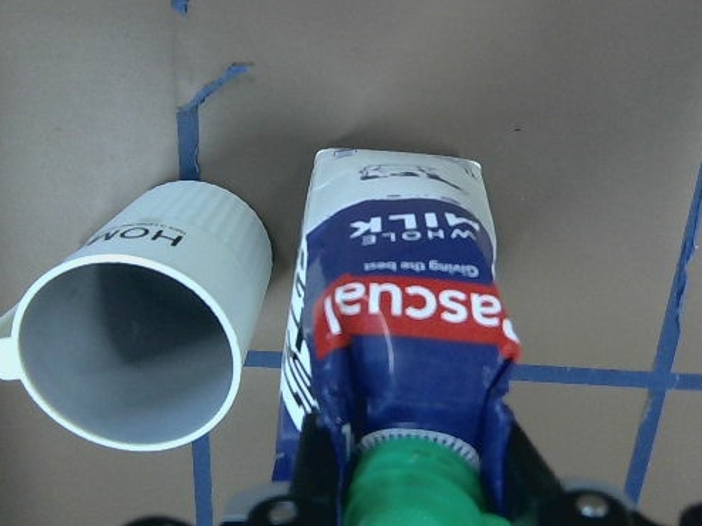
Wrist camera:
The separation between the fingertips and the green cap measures 2.6 centimetres.
